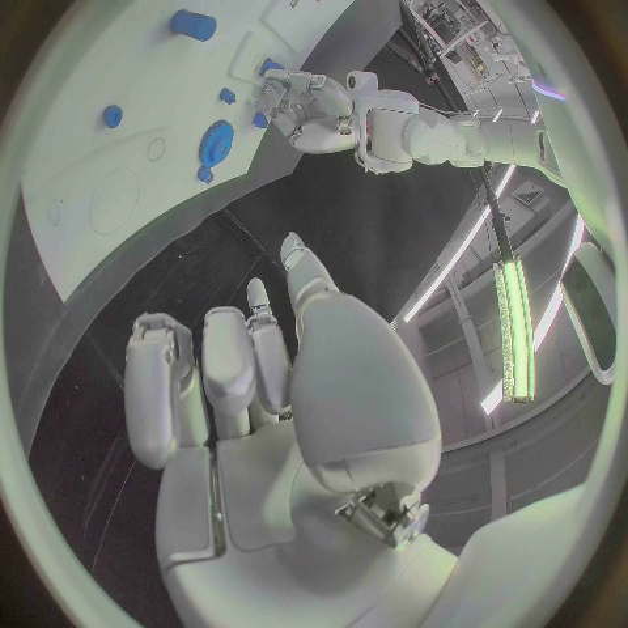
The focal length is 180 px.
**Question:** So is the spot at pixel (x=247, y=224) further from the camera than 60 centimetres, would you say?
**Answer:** yes

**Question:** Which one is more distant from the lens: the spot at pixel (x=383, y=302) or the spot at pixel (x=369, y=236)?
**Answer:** the spot at pixel (x=383, y=302)

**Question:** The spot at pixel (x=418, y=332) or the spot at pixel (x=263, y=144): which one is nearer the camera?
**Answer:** the spot at pixel (x=263, y=144)

